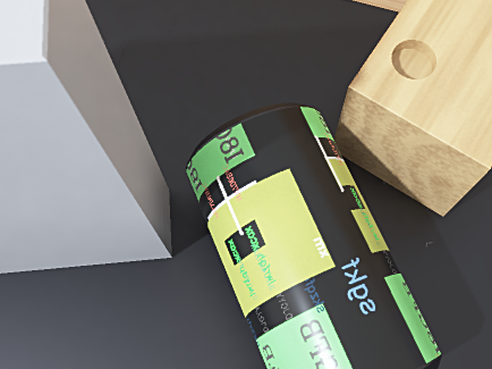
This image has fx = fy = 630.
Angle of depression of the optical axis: 72°
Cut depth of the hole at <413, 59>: 0.7 cm
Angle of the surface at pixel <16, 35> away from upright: 90°
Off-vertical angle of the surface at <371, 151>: 0°
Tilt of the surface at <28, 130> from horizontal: 90°
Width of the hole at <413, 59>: 1.9 cm
